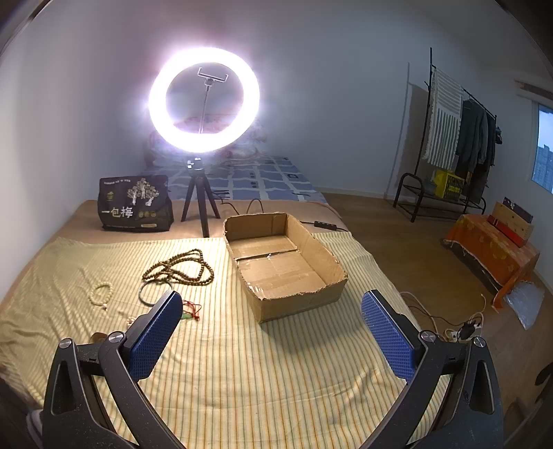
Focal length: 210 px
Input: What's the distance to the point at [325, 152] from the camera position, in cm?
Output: Approximately 177.9 centimeters.
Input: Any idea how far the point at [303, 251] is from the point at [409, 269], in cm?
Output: 90.0 centimeters
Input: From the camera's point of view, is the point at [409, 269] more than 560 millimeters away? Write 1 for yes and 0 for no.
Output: 1
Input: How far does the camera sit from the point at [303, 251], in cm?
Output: 47.6 centimeters or so.
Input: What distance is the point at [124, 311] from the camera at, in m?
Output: It's 0.286 meters away.
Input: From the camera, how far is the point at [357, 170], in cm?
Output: Maybe 188.9 centimeters.
